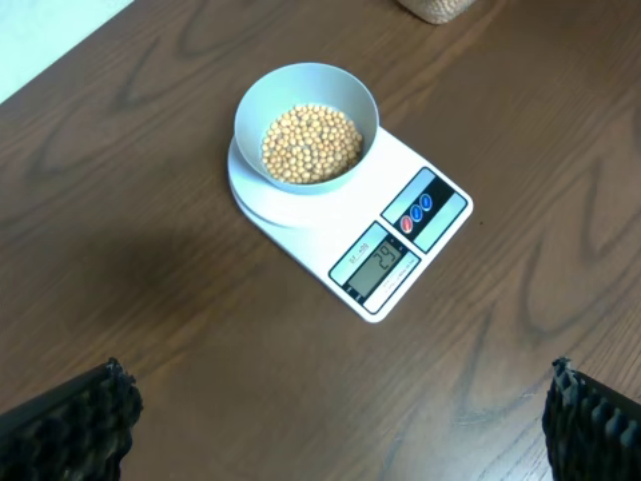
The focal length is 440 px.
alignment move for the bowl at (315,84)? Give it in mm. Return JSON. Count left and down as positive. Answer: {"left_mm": 25, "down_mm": -26}
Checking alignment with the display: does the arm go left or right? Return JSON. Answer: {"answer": "right"}
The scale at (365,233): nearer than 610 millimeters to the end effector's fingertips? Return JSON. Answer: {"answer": true}
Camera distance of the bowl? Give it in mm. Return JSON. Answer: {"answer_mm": 397}
